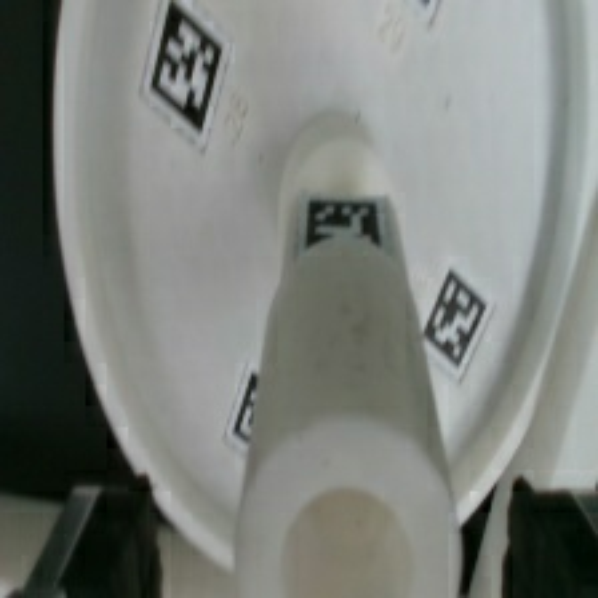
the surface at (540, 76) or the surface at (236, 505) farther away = surface at (236, 505)
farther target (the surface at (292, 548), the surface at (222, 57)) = surface at (222, 57)
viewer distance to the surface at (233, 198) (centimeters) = 16.7
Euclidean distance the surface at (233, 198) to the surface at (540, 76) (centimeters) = 12.2
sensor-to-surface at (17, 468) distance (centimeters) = 19.2
